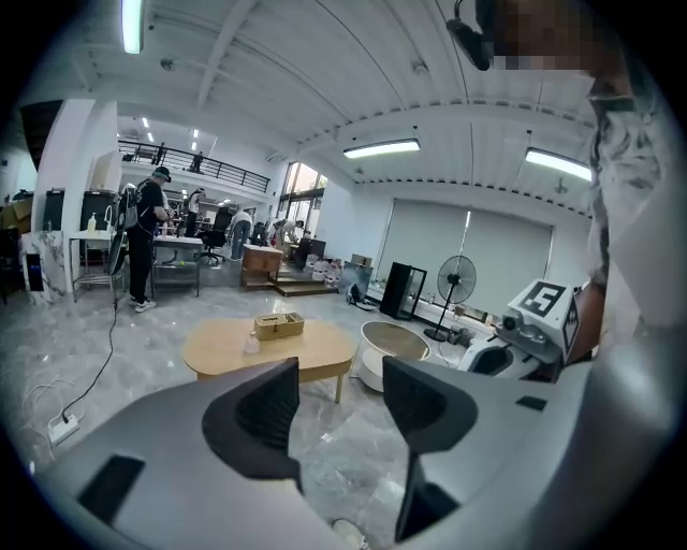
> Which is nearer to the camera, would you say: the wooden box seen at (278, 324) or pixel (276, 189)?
The wooden box seen at (278, 324).
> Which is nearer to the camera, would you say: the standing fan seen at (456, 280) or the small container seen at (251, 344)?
The small container.
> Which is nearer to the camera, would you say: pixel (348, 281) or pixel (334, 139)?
Pixel (334, 139).
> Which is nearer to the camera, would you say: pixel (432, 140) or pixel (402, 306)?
Pixel (432, 140).
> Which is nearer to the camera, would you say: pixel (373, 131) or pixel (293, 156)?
Pixel (373, 131).
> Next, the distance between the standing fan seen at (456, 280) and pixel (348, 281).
~2.34 metres.
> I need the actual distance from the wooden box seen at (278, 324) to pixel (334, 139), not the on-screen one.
~2.90 metres.
